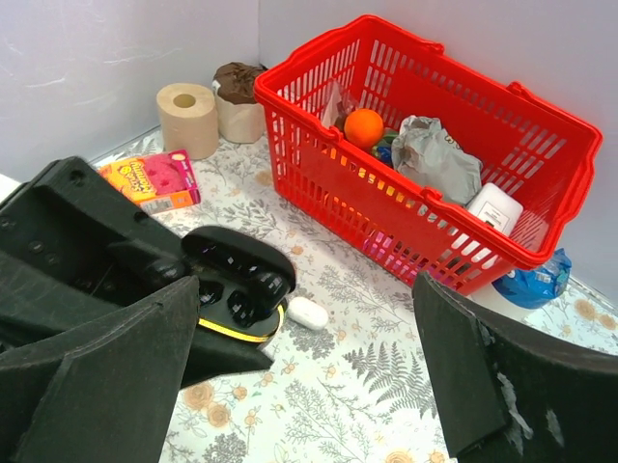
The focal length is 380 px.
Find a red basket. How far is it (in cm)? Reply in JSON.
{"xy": [338, 193], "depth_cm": 59.6}
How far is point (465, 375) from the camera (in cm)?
9.9
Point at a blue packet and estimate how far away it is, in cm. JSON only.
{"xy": [535, 282], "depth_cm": 56.5}
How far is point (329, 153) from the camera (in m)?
0.533
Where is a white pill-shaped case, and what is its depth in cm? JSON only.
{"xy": [307, 311], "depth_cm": 58.6}
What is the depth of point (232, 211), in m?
0.701
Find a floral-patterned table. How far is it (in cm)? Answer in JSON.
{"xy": [386, 386], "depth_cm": 56.2}
